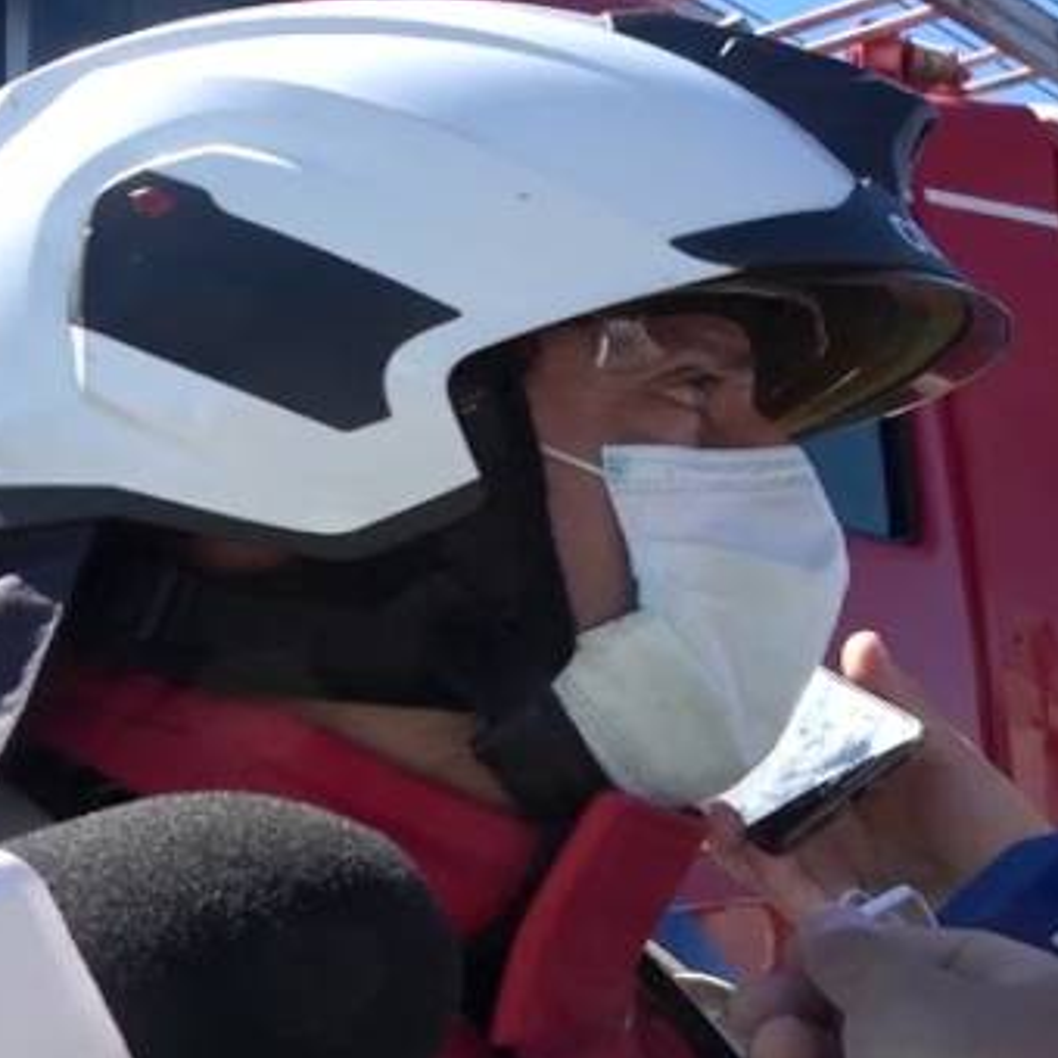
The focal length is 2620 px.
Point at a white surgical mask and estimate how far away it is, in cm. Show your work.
Pixel: (707, 614)
Edges: (655, 801), (757, 449)
Span in the image = √((757 − 655)² + (801 − 449)²) = 366 px
Physical span ≈ 10.7 cm
Distance = focal length × physical span ÷ span in the image = 2620 × 10.7 ÷ 366 = 76.6 cm
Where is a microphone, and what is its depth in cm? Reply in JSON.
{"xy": [60, 1015], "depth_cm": 49.5}
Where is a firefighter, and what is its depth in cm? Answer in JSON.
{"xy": [371, 511], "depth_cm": 72.2}
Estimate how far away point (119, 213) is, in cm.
73.9
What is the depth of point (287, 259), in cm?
73.9
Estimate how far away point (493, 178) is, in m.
0.76
